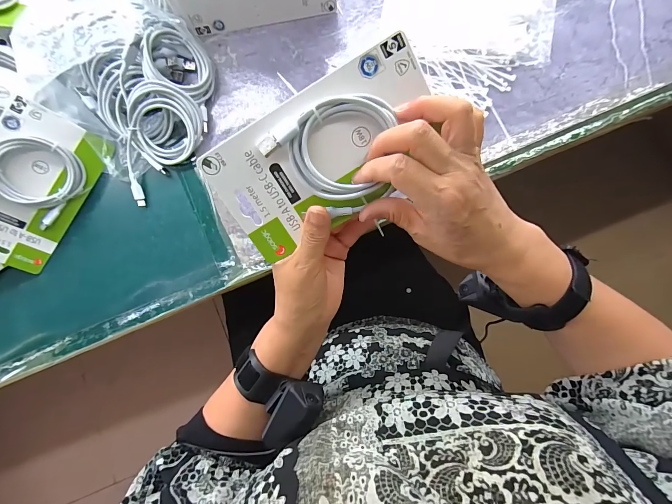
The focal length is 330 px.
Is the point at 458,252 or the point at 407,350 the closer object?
the point at 458,252

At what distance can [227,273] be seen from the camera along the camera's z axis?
0.39 m

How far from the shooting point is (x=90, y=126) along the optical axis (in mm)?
397

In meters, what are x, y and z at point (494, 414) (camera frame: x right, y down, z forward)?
(0.109, 0.112, 0.229)

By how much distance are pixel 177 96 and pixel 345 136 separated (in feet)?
0.79

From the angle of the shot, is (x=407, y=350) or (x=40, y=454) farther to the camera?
(x=40, y=454)

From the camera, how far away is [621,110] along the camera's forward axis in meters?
0.37

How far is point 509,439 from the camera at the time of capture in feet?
0.69

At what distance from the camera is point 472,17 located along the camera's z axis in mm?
388

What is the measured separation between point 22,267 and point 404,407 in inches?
17.98

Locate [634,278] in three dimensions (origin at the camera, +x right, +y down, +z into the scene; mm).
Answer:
(1229, 108, 1368)

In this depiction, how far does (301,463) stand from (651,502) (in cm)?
19.1

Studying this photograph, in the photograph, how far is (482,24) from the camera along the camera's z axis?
0.39 metres

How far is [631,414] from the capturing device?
0.25m

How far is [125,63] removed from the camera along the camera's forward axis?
14.59 inches

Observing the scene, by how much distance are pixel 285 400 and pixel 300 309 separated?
81mm

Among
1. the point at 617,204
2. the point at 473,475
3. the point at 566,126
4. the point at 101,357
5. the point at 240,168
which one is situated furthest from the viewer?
the point at 101,357

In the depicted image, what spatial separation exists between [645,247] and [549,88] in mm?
1356

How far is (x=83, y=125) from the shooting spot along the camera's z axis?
393mm

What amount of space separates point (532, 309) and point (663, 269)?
1.47 m

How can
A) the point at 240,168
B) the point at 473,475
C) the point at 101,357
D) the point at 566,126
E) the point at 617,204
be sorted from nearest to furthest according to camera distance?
1. the point at 473,475
2. the point at 240,168
3. the point at 566,126
4. the point at 617,204
5. the point at 101,357

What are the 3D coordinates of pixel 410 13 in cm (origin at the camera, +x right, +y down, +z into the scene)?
(8.8, -28.2, 39.3)

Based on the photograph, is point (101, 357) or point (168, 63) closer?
point (168, 63)
